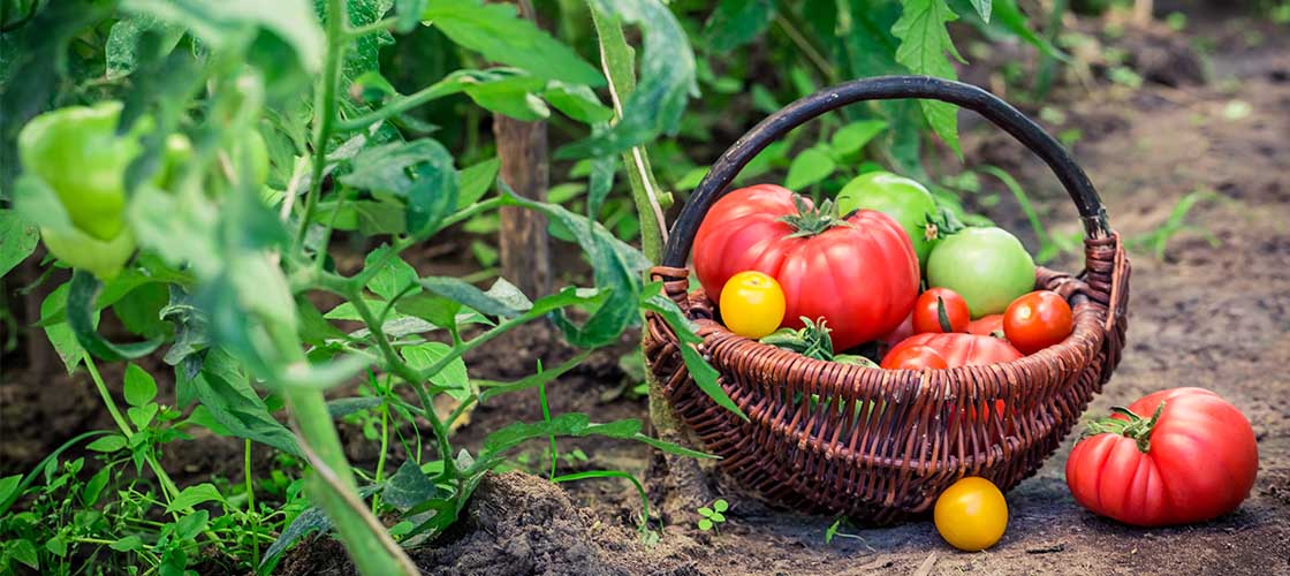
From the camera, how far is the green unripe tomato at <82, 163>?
64.7 cm
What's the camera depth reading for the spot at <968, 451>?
88.4 cm
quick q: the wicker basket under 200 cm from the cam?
yes
